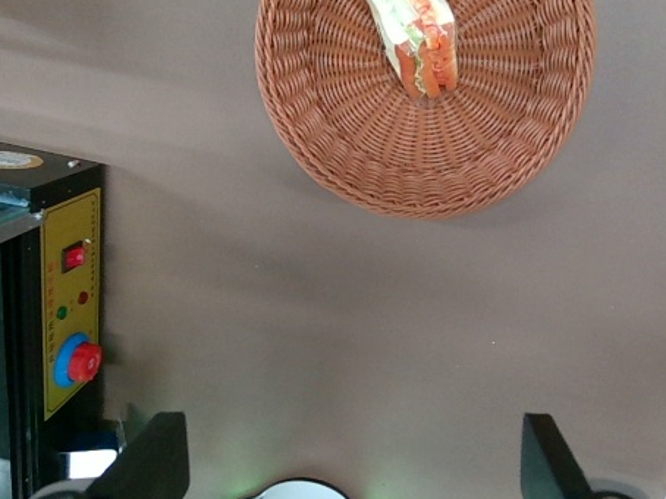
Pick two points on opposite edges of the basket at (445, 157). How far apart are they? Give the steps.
Physical span ~ 29.2 cm
Edges: (255, 49), (593, 49)
Span in pixels = 593 - 255 = 338 px
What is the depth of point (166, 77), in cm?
57.1
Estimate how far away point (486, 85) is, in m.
0.543
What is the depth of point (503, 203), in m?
0.584
